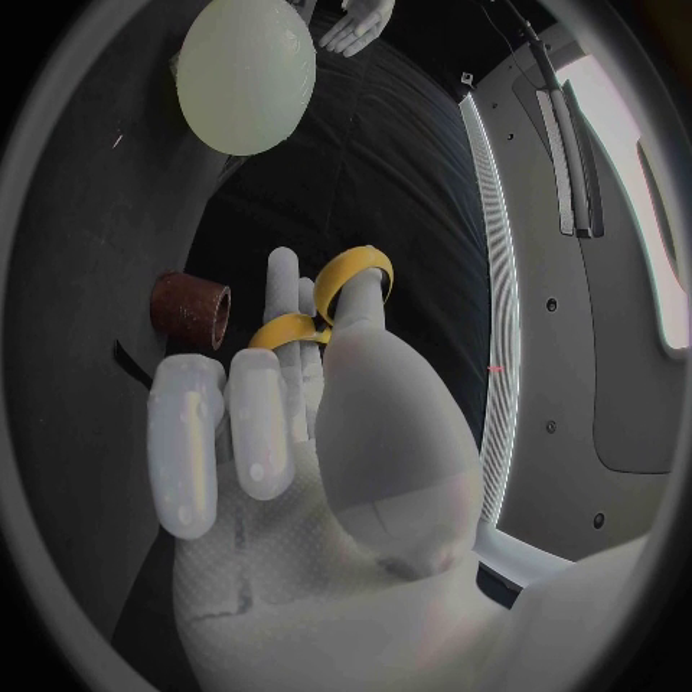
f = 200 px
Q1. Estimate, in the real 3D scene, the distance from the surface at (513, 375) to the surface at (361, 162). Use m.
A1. ~1.431 m

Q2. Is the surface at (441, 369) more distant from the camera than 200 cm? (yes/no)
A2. No

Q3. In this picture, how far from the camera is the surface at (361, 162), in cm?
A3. ~79.0 cm

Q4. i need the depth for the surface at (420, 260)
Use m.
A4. ~0.936 m

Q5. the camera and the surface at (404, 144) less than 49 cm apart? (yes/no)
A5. No

